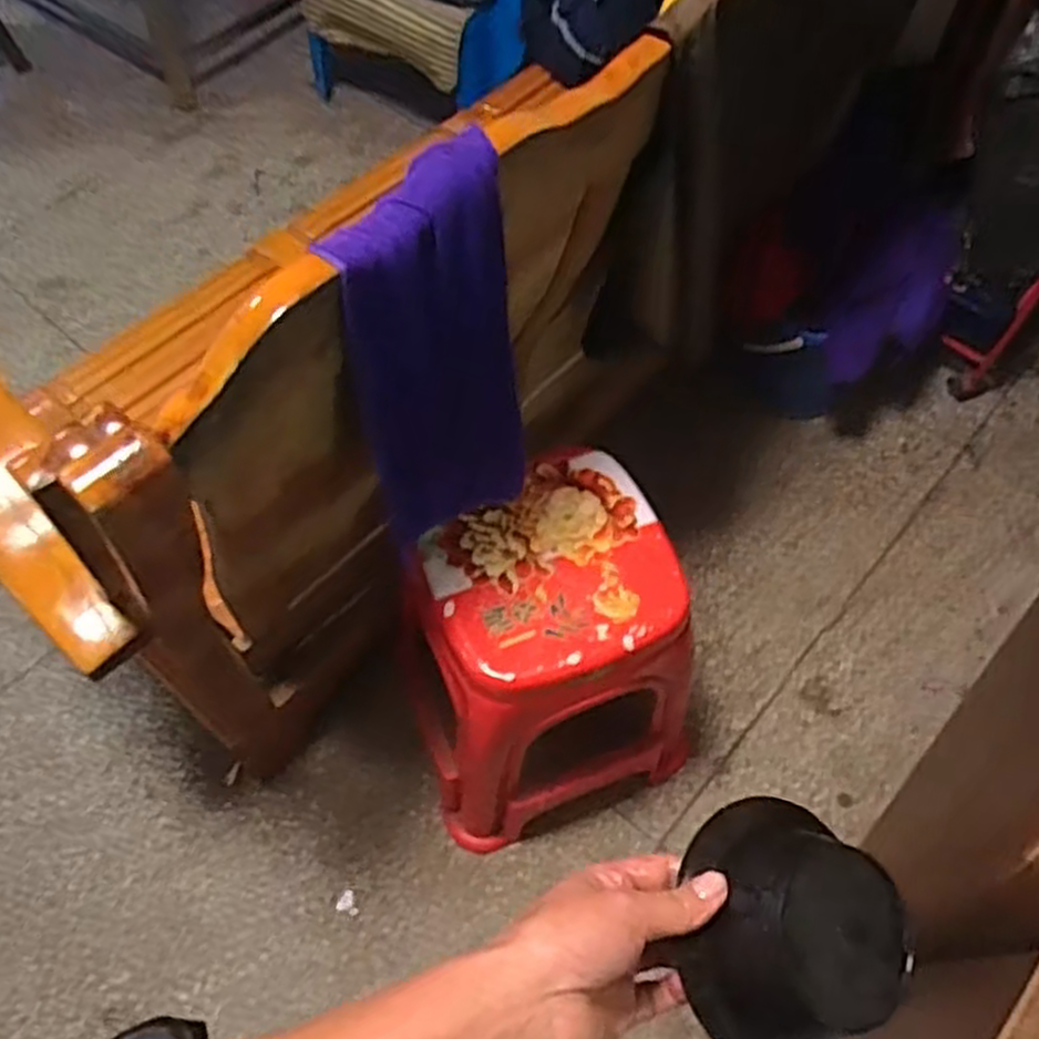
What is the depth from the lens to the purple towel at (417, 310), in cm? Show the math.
Edge pixels: (417, 156), (513, 499)
Actual size parallel to the image plane ≈ 29.8 cm
Size in pixels = √((513 - 417)² + (499 - 156)²) = 356 px
Focal length ≈ 880 px
Distance = focal length · actual size / size in pixels = 880 · 29.8 / 356 = 73.7 cm
